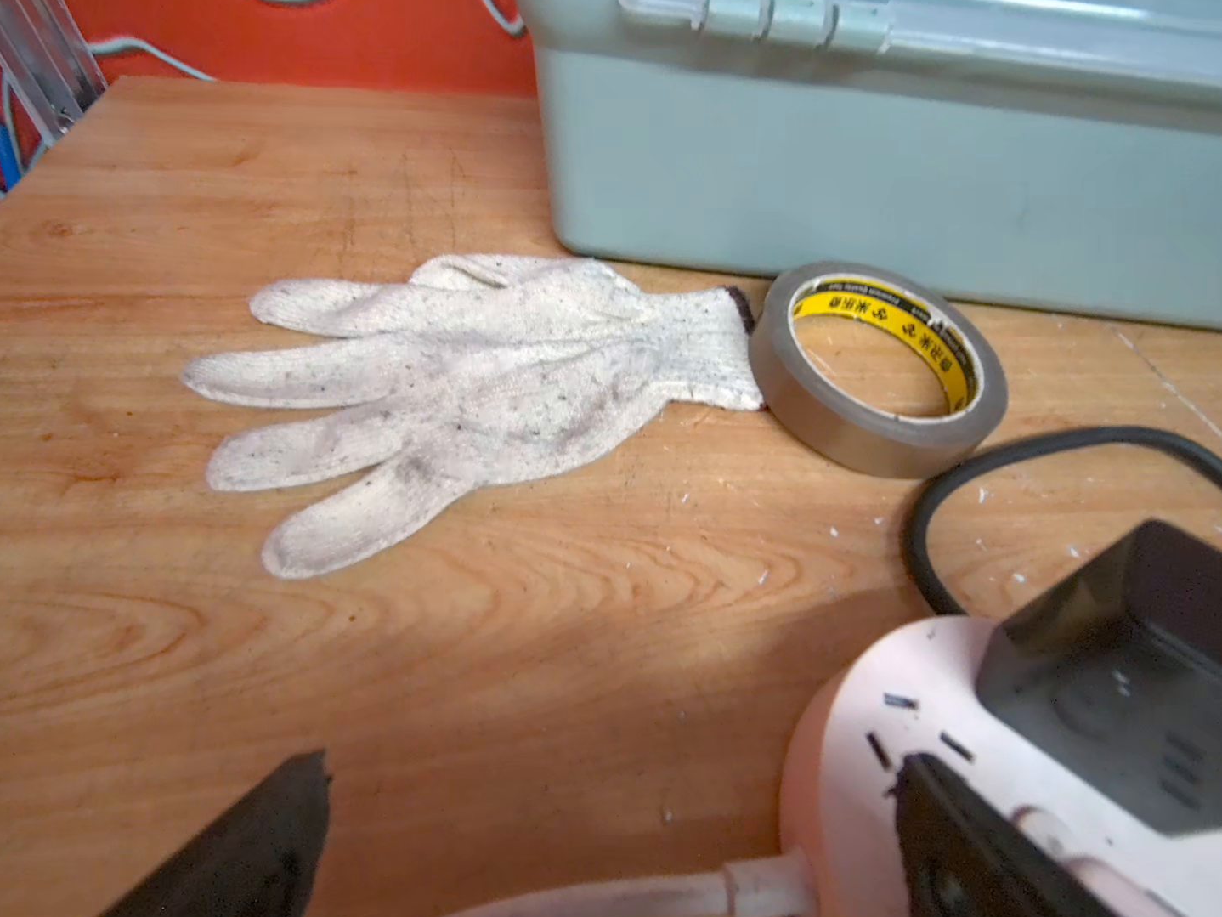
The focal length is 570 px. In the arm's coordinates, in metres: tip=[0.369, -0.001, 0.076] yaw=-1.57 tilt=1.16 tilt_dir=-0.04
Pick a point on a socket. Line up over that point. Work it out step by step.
Socket: pixel (840, 741)
Spot straight below the gripper: (584, 841)
Gap right in the image ≈ 0.058 m
Gap up in the image ≈ 0.016 m
Image right, in the arm's axes = (cos(yaw), sin(yaw)) = (cos(-1.57), sin(-1.57)) = (0.001, -1.000)
Image up, in the arm's axes = (-sin(yaw), cos(yaw)) = (1.000, 0.001)
Move = gap right * image right + gap up * image up = 0.058 * (0.001, -1.000) + 0.016 * (1.000, 0.001) = (0.016, -0.058) m
New position = tip + move = (0.369, -0.001) + (0.016, -0.058) = (0.385, -0.059) m
Distance to move = sqrt(0.016^2 + (-0.058)^2) = 0.060 m
Already lined up (within 0.02 m)? 0.060 >= 0.02, so no
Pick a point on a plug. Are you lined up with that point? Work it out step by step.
Plug: pixel (1193, 668)
Spot straight below the gripper: (584, 841)
Gap right in the image ≈ 0.103 m
Gap up in the image ≈ 0.015 m
Image right, in the arm's axes = (cos(yaw), sin(yaw)) = (cos(-1.57), sin(-1.57)) = (0.001, -1.000)
Image up, in the arm's axes = (-sin(yaw), cos(yaw)) = (1.000, 0.001)
Move = gap right * image right + gap up * image up = 0.103 * (0.001, -1.000) + 0.015 * (1.000, 0.001) = (0.015, -0.103) m
New position = tip + move = (0.369, -0.001) + (0.015, -0.103) = (0.384, -0.104) m
Distance to move = sqrt(0.015^2 + (-0.103)^2) = 0.104 m
Lined up (within 0.02 m)? 0.104 >= 0.02, so no
